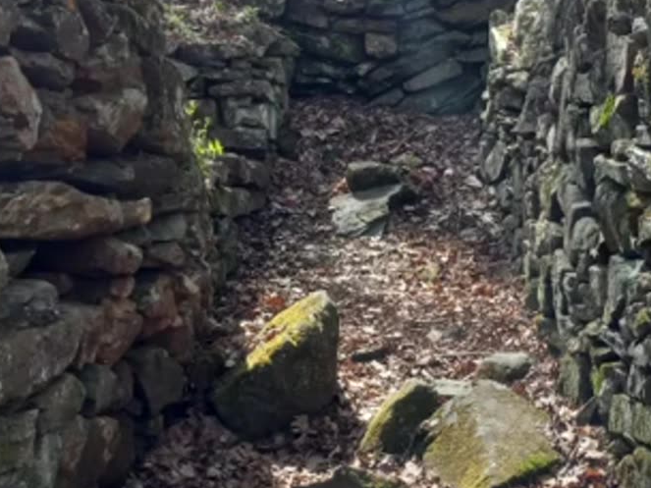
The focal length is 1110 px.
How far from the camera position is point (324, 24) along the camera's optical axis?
12.7 meters

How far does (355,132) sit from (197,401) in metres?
5.44

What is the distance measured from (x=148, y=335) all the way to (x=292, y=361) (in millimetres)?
879

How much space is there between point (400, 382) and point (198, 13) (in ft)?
17.5

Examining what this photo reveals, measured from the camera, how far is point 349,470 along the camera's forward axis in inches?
240

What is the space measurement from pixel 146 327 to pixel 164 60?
5.68 feet

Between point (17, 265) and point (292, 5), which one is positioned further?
point (292, 5)

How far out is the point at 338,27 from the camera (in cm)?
1265

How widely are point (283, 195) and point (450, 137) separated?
220 cm

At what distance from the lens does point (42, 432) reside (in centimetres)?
508

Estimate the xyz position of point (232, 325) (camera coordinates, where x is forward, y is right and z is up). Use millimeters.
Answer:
(7915, -658, -578)

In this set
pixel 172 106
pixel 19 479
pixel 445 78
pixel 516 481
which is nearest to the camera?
pixel 19 479

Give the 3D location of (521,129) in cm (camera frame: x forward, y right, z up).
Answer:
(932, 166, 97)

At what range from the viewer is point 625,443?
231 inches

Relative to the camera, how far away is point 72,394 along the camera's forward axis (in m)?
5.36

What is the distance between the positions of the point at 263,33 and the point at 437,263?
11.1ft

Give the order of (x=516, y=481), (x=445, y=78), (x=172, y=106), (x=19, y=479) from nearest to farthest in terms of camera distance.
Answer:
(x=19, y=479)
(x=516, y=481)
(x=172, y=106)
(x=445, y=78)

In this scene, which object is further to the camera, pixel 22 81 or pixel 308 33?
pixel 308 33

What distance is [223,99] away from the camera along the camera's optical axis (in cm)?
1057

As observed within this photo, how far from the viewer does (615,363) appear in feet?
20.0

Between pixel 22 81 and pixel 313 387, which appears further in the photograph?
pixel 313 387

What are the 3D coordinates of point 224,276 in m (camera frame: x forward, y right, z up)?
(8.75, -0.79, -0.25)

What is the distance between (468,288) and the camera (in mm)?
8932
